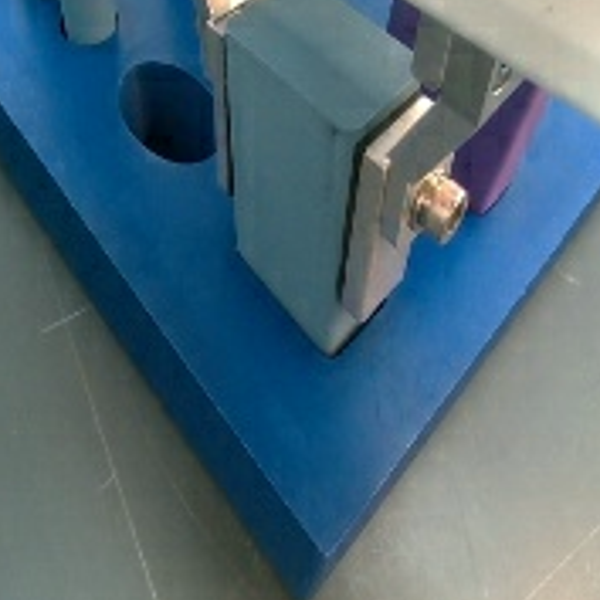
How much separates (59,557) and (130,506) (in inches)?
1.01

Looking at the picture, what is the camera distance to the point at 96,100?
0.193 meters

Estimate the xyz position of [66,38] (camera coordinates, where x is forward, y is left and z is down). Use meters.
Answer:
(0.204, 0.091, -0.076)

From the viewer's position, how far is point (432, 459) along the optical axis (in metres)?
0.203

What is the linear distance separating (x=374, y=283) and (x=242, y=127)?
44 mm

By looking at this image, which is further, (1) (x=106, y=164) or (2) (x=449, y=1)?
(1) (x=106, y=164)

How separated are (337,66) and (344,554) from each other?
109 millimetres

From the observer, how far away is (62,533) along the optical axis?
17.3 centimetres

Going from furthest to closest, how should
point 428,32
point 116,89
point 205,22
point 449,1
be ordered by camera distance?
1. point 116,89
2. point 205,22
3. point 428,32
4. point 449,1

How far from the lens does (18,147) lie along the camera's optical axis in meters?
0.195

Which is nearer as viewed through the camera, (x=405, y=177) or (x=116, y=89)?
(x=405, y=177)

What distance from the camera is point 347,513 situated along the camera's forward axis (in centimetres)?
14.0

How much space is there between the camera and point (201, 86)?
0.203 metres

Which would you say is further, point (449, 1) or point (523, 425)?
point (523, 425)

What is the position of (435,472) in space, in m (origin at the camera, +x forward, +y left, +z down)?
(0.201, -0.051, 0.049)

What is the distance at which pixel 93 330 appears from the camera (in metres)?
0.208

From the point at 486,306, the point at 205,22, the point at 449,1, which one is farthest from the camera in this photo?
the point at 486,306

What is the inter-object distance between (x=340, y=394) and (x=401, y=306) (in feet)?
0.105

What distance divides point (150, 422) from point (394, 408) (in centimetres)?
9.3

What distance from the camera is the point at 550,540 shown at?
19.5 centimetres

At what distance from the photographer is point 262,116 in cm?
12.6

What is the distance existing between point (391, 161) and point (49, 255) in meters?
0.167

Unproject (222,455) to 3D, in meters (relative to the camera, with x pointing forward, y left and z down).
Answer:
(0.164, 0.024, 0.037)
